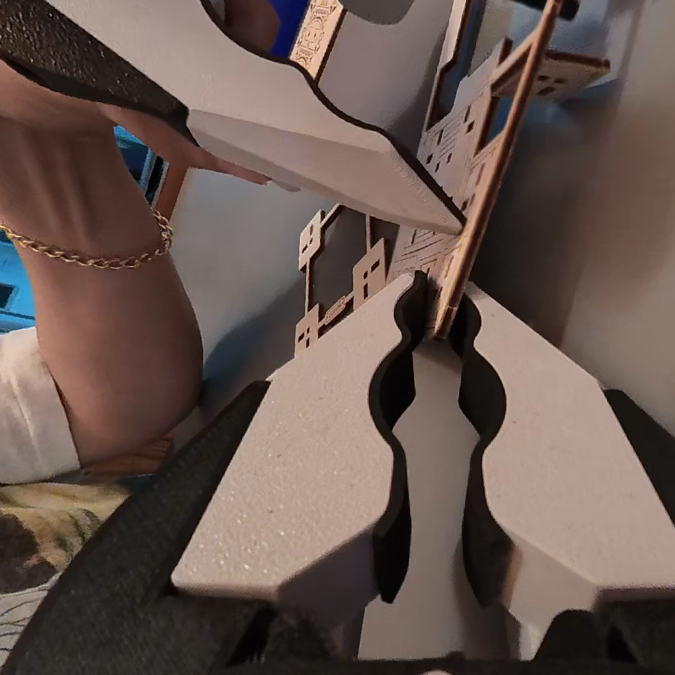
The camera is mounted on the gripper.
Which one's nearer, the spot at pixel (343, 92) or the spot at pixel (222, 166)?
spot at pixel (222, 166)

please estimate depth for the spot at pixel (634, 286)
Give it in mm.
111

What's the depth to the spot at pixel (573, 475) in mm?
73

